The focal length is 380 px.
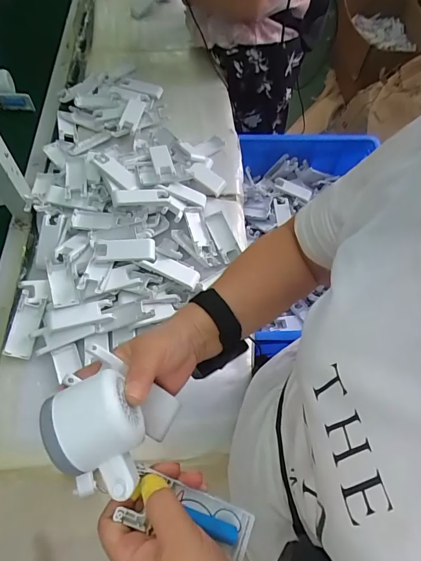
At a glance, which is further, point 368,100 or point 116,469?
point 368,100

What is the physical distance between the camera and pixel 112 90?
820mm

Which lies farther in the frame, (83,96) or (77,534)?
(83,96)

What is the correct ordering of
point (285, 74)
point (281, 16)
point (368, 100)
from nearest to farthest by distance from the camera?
point (281, 16) < point (285, 74) < point (368, 100)

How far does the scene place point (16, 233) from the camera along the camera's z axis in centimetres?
70.1

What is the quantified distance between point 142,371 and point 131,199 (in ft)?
1.410

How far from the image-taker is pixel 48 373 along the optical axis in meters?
0.589

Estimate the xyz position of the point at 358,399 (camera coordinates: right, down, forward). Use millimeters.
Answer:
(90, 73, 231)

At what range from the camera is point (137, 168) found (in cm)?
71.6

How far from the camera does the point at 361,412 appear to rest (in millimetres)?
228

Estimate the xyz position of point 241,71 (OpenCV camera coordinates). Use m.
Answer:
(0.075, -0.500, 0.906)

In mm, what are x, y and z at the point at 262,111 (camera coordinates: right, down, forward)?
(136, -443, 991)

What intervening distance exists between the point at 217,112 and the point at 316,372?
779mm

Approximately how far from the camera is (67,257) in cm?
63.6

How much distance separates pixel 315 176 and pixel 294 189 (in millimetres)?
69

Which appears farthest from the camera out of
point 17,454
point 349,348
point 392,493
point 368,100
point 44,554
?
point 368,100

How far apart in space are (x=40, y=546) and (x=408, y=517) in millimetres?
481

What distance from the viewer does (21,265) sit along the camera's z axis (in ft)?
2.227

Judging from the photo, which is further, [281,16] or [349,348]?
[281,16]

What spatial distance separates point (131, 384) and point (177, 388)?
7.9 centimetres

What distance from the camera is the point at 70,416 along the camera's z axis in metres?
0.252

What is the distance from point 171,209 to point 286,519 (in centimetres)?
51.6

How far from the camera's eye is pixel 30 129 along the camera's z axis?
2.890ft
